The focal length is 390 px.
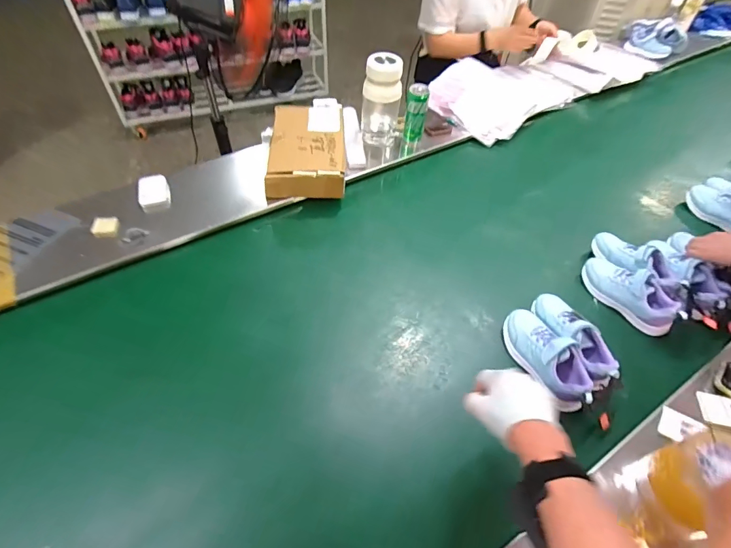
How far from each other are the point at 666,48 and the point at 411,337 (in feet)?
4.709

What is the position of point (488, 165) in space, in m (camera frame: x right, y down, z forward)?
(0.326, -0.287, 1.045)

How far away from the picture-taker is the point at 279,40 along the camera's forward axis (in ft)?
5.764

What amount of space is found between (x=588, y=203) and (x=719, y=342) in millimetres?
525

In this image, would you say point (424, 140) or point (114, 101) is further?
point (114, 101)

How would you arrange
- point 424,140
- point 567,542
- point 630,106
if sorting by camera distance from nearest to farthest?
point 567,542
point 424,140
point 630,106

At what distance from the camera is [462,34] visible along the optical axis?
123.0 cm

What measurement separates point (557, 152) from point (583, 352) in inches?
28.28

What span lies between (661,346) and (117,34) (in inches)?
80.71

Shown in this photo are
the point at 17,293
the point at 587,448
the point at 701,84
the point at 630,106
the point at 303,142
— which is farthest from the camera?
the point at 701,84

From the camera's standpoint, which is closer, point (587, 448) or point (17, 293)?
point (587, 448)

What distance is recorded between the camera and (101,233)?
79.3cm

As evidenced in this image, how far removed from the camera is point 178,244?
31.50 inches

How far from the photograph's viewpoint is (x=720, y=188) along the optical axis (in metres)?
0.920

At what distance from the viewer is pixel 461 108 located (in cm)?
108.8

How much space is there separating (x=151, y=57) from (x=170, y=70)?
0.280 feet

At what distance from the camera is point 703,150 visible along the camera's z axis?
1.338 m

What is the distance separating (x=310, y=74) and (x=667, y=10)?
1.552m

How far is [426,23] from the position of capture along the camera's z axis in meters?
1.238

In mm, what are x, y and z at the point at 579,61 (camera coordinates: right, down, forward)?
(671, -665, 1233)

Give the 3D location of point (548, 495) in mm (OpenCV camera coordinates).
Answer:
(160, 193, 343)

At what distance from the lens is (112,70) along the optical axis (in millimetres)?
1619

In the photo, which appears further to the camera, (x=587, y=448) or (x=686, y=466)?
(x=587, y=448)
